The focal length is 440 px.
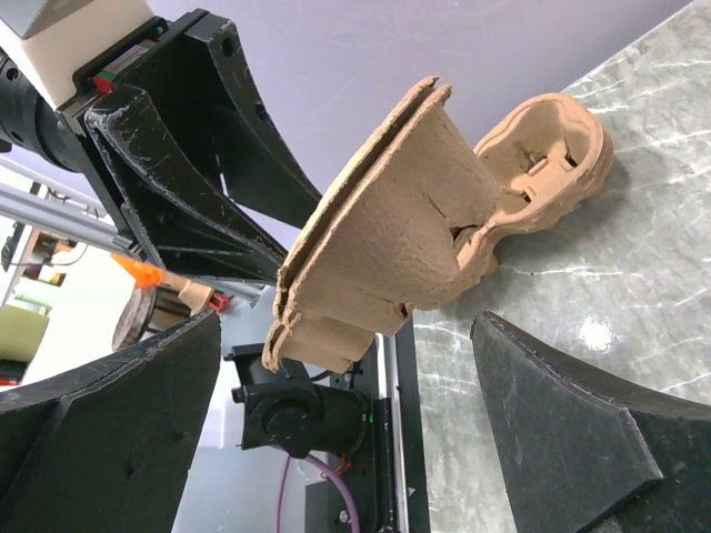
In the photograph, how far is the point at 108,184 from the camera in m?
0.187

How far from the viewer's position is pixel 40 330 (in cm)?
204.2

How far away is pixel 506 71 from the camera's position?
0.442 m

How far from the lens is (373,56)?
0.436 meters

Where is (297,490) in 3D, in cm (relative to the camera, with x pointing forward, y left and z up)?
(49.7, 7.6, -25.9)

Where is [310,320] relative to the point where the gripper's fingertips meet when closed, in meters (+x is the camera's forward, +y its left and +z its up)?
(0.076, 0.022, -0.010)

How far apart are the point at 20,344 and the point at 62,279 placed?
377 mm

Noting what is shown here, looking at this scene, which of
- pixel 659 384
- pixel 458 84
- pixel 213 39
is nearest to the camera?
pixel 213 39

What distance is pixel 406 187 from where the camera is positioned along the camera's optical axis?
0.452 feet

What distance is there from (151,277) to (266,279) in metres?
2.061

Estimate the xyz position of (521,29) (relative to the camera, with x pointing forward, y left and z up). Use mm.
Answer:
(408, -149, 221)

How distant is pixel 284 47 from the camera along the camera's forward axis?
42.6 cm

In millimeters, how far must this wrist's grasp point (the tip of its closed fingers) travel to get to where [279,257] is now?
71

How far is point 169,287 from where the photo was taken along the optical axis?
2077 millimetres

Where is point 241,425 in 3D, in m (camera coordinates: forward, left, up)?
(0.351, 0.098, -0.131)

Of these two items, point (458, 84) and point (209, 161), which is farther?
point (458, 84)

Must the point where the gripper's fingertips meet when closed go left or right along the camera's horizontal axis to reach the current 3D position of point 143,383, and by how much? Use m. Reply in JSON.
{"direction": "left", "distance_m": 0.043}

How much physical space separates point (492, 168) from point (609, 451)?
0.357 m

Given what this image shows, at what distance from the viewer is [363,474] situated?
0.420 m

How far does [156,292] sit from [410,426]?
1.891 metres

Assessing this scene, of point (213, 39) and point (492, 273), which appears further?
point (492, 273)

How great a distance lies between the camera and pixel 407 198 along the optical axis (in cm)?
13.9

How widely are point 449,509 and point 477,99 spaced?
15.76 inches

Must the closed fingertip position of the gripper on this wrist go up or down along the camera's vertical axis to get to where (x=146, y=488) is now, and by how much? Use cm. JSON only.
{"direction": "down", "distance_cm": 3.2}

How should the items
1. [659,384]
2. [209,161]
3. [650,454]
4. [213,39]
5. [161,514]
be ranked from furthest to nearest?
[659,384], [209,161], [213,39], [161,514], [650,454]

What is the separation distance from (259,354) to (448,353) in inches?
6.87

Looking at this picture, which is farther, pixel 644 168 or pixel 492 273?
pixel 492 273
